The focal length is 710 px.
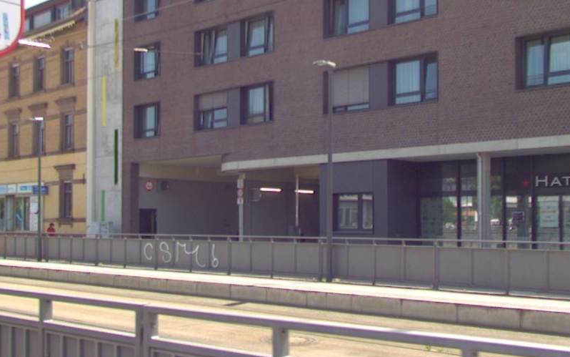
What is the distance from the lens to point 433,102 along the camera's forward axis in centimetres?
2495

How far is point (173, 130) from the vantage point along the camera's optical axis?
3376 centimetres

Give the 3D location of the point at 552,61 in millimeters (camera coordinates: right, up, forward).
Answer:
(8335, 3524, 22832)

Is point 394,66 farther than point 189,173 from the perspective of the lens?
No

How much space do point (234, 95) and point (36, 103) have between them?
55.9ft

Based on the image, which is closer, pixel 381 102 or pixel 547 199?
pixel 547 199

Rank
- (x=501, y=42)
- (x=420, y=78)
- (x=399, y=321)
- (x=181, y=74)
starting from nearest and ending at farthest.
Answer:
(x=399, y=321) → (x=501, y=42) → (x=420, y=78) → (x=181, y=74)

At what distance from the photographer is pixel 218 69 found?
105 feet

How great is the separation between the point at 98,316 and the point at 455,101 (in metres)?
16.0

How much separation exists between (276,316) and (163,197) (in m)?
26.6

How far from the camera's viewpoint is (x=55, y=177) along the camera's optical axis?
4073 centimetres

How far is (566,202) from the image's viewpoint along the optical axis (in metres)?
24.2

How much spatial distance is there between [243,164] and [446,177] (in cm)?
870

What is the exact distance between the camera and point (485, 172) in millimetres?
23925

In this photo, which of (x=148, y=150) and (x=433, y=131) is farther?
(x=148, y=150)

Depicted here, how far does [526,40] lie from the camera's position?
23359 mm

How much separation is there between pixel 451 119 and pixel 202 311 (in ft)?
46.7

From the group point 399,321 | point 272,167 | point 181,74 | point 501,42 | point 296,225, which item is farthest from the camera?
point 296,225

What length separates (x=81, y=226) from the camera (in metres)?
38.9

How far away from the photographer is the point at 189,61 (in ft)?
109

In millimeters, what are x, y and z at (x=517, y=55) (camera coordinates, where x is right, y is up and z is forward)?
(7371, 3797, 23222)

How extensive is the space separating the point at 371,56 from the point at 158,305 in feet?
50.9

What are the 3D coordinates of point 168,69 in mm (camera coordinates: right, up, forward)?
(-5614, 5069, 34188)
